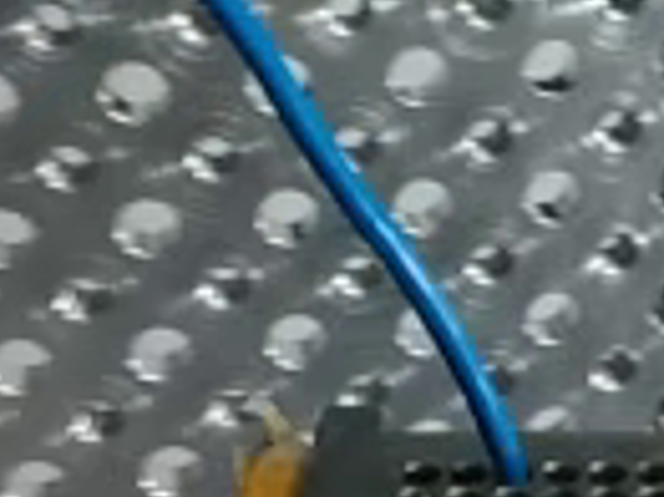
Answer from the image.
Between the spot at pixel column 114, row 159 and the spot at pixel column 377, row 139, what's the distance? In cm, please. about 3.7 centimeters
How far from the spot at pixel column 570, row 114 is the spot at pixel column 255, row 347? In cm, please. about 5.9 centimeters
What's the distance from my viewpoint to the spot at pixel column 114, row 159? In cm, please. about 22.2 centimeters
